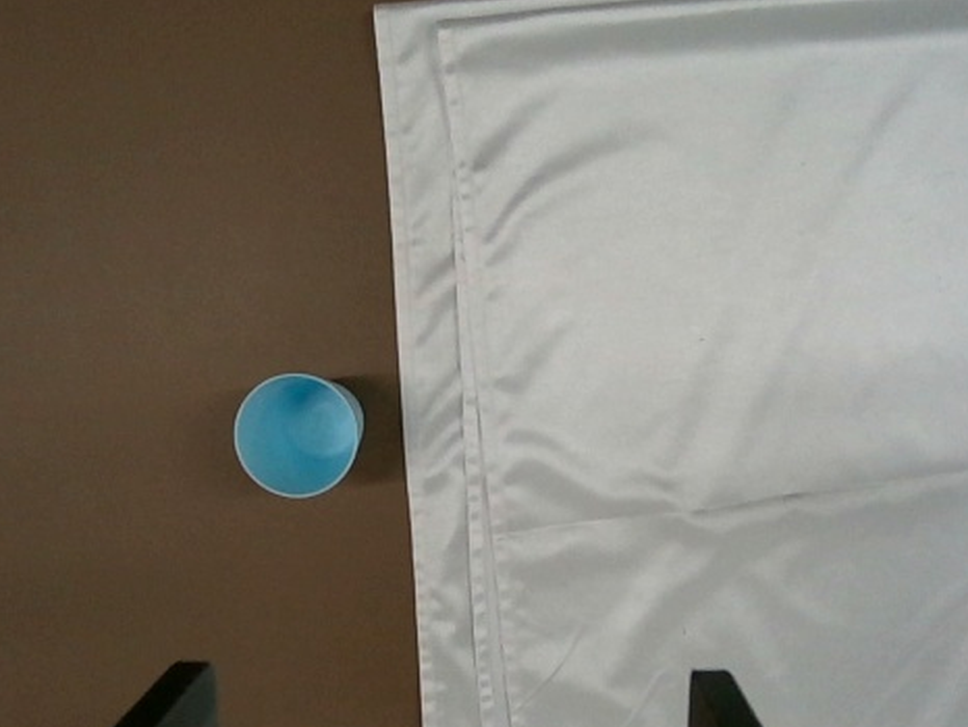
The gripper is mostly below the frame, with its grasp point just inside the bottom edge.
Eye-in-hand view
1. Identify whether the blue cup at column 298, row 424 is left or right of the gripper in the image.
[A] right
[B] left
B
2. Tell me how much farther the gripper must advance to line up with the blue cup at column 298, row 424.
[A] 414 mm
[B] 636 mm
A
